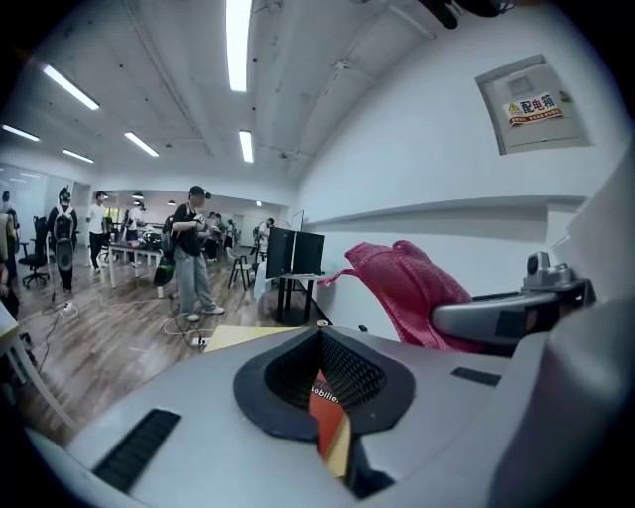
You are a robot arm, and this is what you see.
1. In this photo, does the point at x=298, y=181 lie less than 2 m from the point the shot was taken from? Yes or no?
No
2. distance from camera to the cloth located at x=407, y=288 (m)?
0.120 m
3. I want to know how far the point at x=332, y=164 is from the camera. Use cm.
213.2 cm
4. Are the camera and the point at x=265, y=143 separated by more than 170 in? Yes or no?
No
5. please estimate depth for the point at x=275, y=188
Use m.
4.288 m
